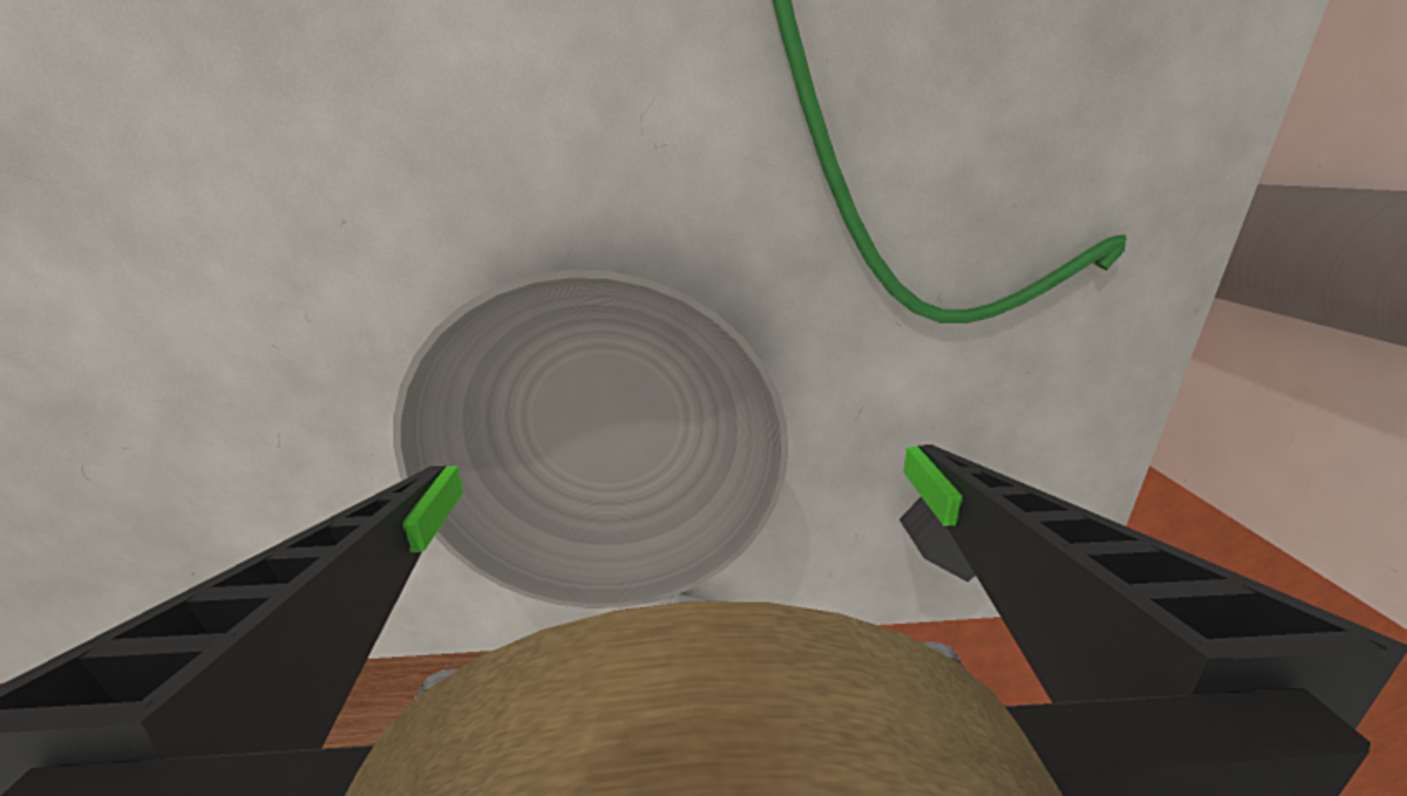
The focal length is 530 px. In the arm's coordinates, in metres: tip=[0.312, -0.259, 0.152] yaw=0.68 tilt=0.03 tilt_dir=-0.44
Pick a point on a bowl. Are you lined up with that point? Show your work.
Bowl: pixel (594, 436)
Spot straight below the gripper: (675, 307)
Gap right in the picture ≈ -0.044 m
Gap up in the picture ≈ -0.074 m
Picture right, in the arm's axes = (cos(yaw), sin(yaw)) = (cos(0.68), sin(0.68)) = (0.778, 0.629)
Picture up, in the arm's axes = (-sin(yaw), cos(yaw)) = (-0.629, 0.778)
Move = gap right × picture right + gap up × picture up = -0.044 × (0.778, 0.629) + (-0.074) × (-0.629, 0.778) = (0.012, -0.085) m
Goal = tip + move = (0.312, -0.259) + (0.012, -0.085) = (0.324, -0.344) m
Length of the move = √(0.012² + (-0.085)²) = 0.086 m
Lined up (within 0.02 m)? 0.086 ≥ 0.02, so no
